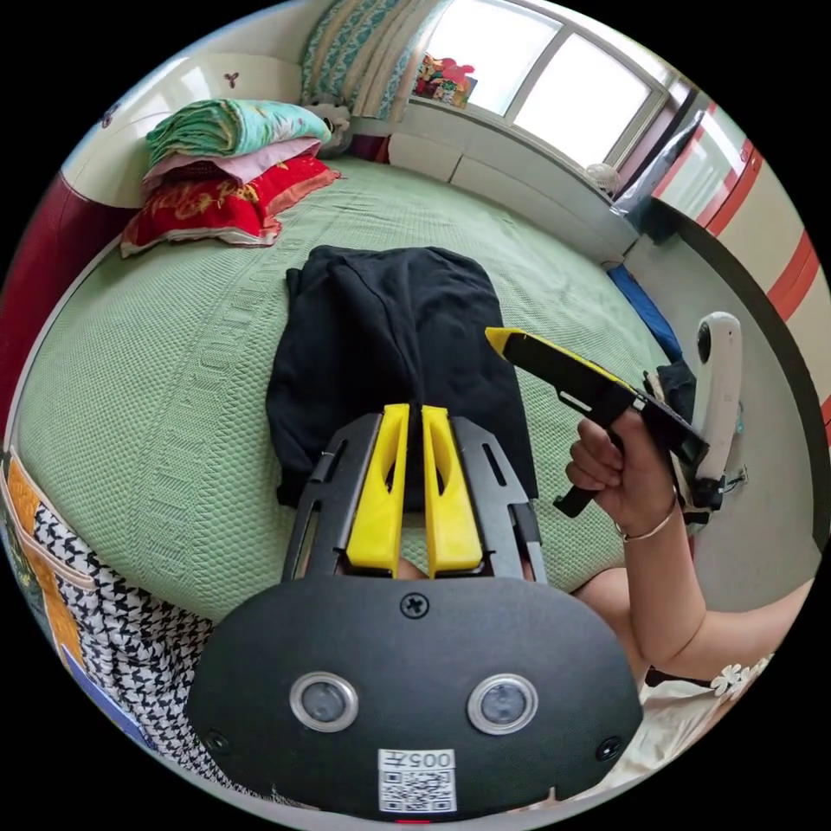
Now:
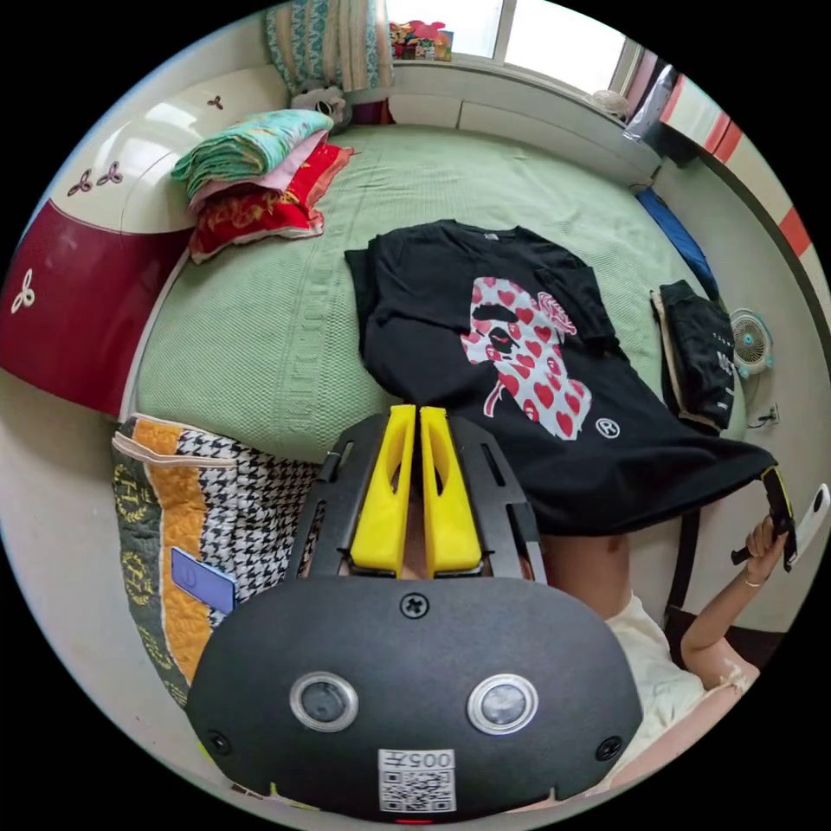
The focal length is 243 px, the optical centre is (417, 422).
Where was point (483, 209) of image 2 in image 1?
[479, 260]
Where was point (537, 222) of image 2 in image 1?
[536, 286]
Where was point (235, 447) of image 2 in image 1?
[92, 559]
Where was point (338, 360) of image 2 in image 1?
[235, 454]
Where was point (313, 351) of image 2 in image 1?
[201, 427]
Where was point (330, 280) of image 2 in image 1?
[258, 307]
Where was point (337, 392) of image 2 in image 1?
[229, 520]
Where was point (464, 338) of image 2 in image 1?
hidden
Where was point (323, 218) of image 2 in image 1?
[280, 229]
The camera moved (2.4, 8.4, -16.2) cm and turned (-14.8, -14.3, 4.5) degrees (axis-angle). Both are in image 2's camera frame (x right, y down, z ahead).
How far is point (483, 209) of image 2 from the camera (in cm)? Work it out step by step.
Match in image 1: (479, 260)
Lens distortion: too large to triangulate
Depth by eye ≈ 44.1 cm
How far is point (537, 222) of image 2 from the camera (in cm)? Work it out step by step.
Match in image 1: (536, 286)
Lens distortion: too large to triangulate
Depth by eye ≈ 44.4 cm
